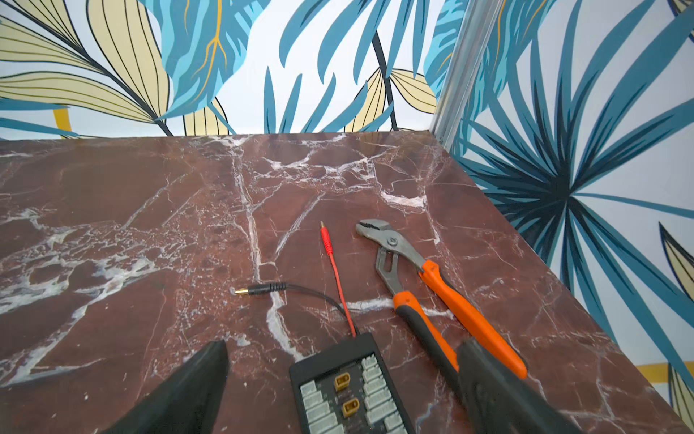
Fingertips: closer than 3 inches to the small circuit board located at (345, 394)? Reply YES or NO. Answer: NO
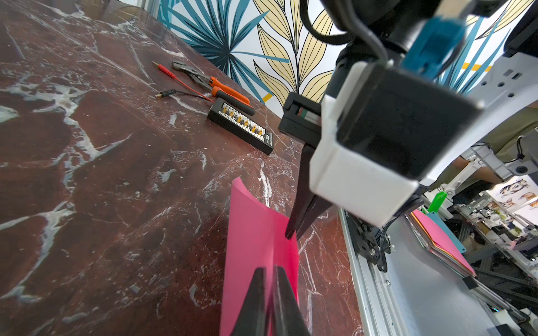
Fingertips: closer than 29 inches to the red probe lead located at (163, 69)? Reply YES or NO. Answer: YES
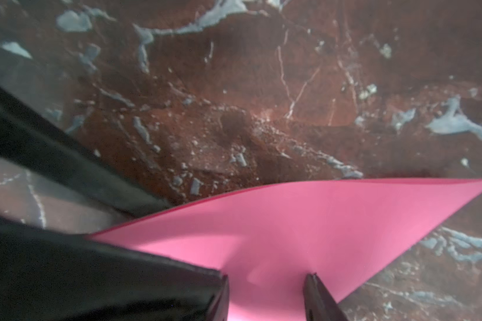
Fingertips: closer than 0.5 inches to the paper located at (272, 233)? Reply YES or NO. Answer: NO
